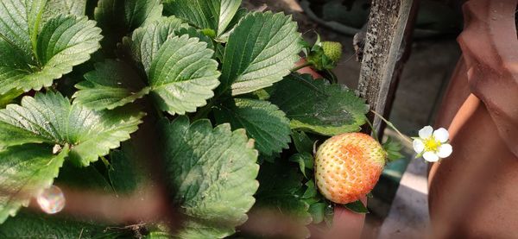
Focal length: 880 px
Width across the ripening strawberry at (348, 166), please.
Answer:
0.037m.
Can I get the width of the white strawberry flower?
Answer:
0.021m.
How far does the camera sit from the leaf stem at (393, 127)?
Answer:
0.463m.
